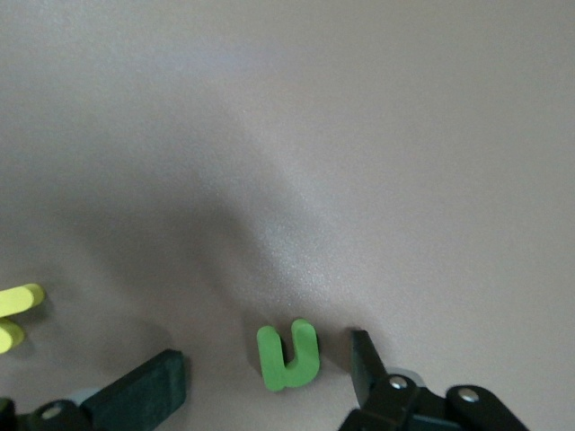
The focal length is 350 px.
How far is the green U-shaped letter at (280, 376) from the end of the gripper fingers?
Looks like 3.1cm.
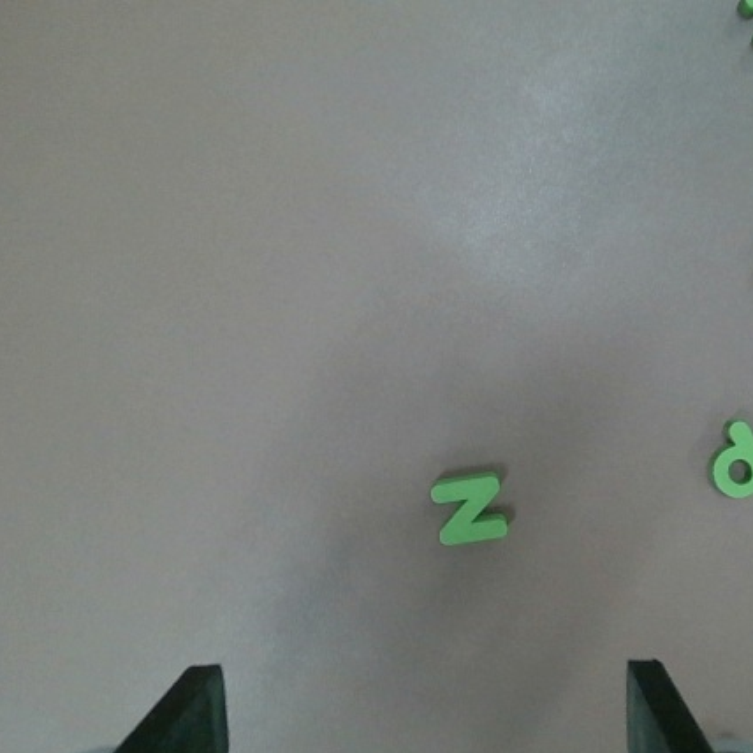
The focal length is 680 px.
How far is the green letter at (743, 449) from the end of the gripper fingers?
Looks like 19.4cm.
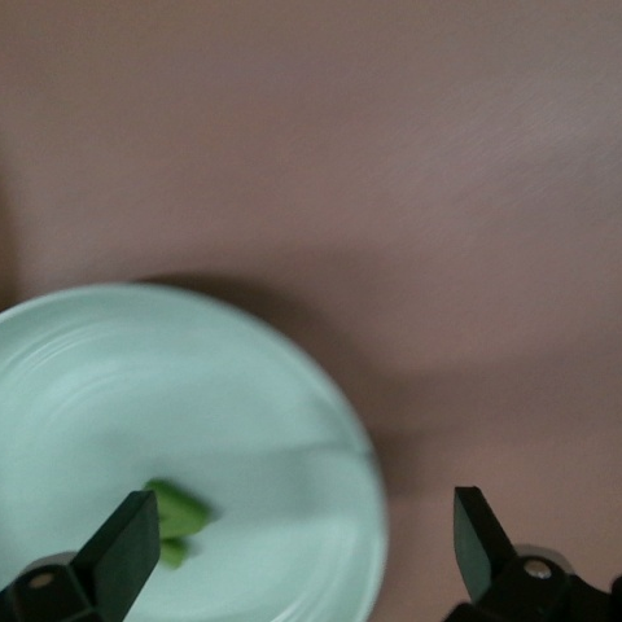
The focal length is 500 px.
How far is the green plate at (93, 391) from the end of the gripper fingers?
Looks like 11.0cm.
